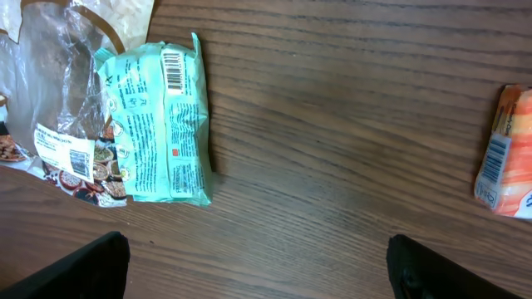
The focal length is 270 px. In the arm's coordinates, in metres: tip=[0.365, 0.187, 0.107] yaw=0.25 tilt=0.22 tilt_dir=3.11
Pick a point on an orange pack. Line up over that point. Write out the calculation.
Orange pack: at (503, 185)
Where the gripper would land: (296, 141)
Offset right in the image ≈ 0.122 m
Offset up in the image ≈ -0.008 m
Image right, in the arm's axes = (cos(yaw), sin(yaw)) = (cos(0.25), sin(0.25)) = (0.969, 0.247)
Image up, in the arm's axes = (-sin(yaw), cos(yaw)) = (-0.247, 0.969)
Move = offset right × image right + offset up × image up = 0.122 × (0.969, 0.247) + (-0.008) × (-0.247, 0.969) = (0.120, 0.022) m
Target = tip + move = (0.365, 0.187) + (0.120, 0.022) = (0.485, 0.209) m
Distance to move = √(0.120² + 0.022²) = 0.122 m
Lined up to begin with (within 0.02 m)? 0.122 ≥ 0.02, so no
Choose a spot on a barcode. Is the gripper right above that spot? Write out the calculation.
Barcode: at (78, 156)
Where the gripper would land: (296, 141)
Offset right in the image ≈ -0.166 m
Offset up in the image ≈ -0.014 m
Image right, in the arm's axes = (cos(yaw), sin(yaw)) = (cos(0.25), sin(0.25)) = (0.969, 0.247)
Image up, in the arm's axes = (-sin(yaw), cos(yaw)) = (-0.247, 0.969)
Move = offset right × image right + offset up × image up = -0.166 × (0.969, 0.247) + (-0.014) × (-0.247, 0.969) = (-0.157, -0.055) m
Target = tip + move = (0.365, 0.187) + (-0.157, -0.055) = (0.208, 0.132) m
Distance to move = √((-0.157)² + (-0.055)²) = 0.166 m
Lined up (within 0.02 m)? 0.166 ≥ 0.02, so no
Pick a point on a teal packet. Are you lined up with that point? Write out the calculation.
Teal packet: at (152, 77)
Where the gripper would land: (296, 141)
Offset right in the image ≈ -0.098 m
Offset up in the image ≈ 0.046 m
Image right, in the arm's axes = (cos(yaw), sin(yaw)) = (cos(0.25), sin(0.25)) = (0.969, 0.247)
Image up, in the arm's axes = (-sin(yaw), cos(yaw)) = (-0.247, 0.969)
Move = offset right × image right + offset up × image up = -0.098 × (0.969, 0.247) + 0.046 × (-0.247, 0.969) = (-0.106, 0.020) m
Target = tip + move = (0.365, 0.187) + (-0.106, 0.020) = (0.259, 0.207) m
Distance to move = √((-0.106)² + 0.020²) = 0.108 m
Lined up (within 0.02 m)? 0.108 ≥ 0.02, so no
